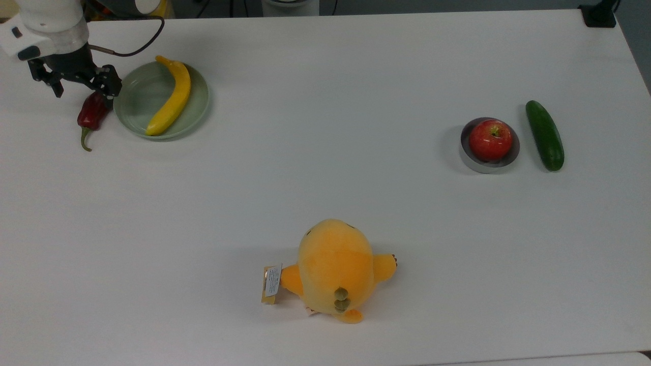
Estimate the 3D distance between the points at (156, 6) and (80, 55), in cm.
16.4
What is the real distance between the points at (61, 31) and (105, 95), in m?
0.179
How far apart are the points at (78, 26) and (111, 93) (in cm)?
17.1
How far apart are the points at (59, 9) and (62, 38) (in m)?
0.054
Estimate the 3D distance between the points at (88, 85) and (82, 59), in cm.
7.2
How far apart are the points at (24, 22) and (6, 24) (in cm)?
4.2
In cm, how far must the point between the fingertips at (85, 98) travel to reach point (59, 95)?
4.5
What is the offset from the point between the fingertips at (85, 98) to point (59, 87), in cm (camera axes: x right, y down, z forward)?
-3.9, -1.7, -1.9
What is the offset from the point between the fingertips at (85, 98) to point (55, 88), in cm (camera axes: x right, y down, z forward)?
-3.6, -1.2, -3.7
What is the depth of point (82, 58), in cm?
77.0
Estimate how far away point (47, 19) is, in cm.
67.0
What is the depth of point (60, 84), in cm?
87.3
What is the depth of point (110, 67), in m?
0.819
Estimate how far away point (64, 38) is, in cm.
70.7
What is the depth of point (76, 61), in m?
0.764
